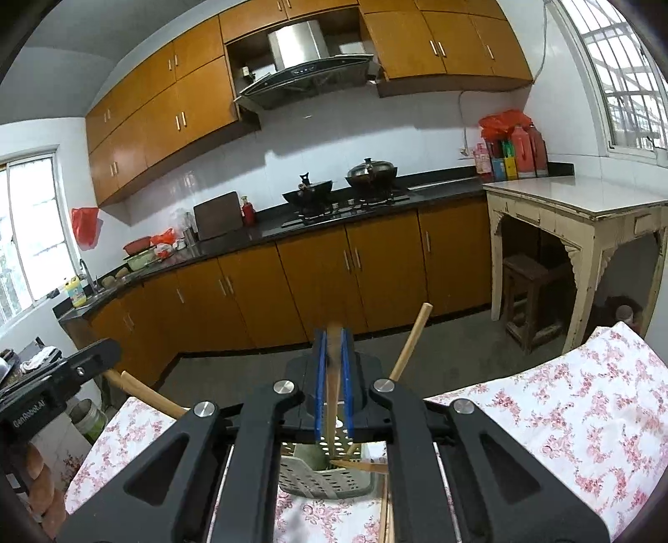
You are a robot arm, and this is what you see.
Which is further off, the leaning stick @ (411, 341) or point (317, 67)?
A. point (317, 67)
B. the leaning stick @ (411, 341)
A.
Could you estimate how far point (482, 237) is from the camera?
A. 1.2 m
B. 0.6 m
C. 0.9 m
A.
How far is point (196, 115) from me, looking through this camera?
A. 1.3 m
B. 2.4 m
A.
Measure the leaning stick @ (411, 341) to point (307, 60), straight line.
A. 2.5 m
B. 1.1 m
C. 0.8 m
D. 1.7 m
D.
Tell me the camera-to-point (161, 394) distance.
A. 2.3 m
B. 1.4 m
B.
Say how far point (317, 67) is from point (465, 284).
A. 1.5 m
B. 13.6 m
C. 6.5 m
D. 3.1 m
A.
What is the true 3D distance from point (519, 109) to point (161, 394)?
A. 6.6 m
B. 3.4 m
B.
